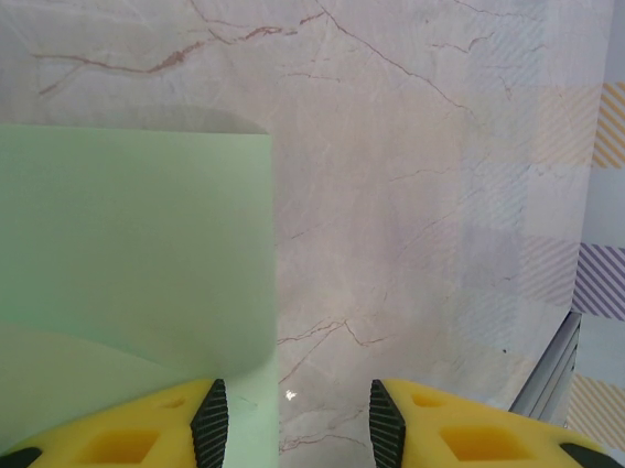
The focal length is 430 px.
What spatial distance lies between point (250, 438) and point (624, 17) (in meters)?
0.521

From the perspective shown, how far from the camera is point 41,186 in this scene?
0.207 ft

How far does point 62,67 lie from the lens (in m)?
0.063

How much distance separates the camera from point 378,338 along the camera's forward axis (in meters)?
0.153

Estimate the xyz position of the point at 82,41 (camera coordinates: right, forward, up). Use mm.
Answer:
(-36, 65, 30)

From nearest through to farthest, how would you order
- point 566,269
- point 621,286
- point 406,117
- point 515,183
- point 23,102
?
point 23,102
point 406,117
point 515,183
point 566,269
point 621,286

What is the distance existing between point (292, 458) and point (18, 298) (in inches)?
3.62

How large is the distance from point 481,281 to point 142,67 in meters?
0.202

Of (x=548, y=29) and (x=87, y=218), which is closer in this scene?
(x=87, y=218)

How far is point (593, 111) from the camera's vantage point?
391 millimetres

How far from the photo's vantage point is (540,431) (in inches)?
2.66

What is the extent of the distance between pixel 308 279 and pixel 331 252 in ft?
0.037

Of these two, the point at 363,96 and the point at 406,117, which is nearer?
the point at 363,96

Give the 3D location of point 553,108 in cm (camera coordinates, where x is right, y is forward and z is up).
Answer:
(15.7, 28.7, 8.2)

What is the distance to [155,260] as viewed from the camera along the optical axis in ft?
0.263

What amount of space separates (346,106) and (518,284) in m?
0.221

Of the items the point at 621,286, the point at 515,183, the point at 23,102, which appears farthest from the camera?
the point at 621,286

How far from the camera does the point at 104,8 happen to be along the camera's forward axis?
0.067m

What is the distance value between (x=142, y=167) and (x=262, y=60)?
0.122 feet

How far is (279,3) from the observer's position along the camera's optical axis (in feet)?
0.310

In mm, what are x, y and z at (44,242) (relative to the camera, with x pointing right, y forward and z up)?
(-41, 65, -1)

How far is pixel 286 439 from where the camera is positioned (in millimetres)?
121

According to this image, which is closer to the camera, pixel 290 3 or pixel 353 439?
pixel 290 3
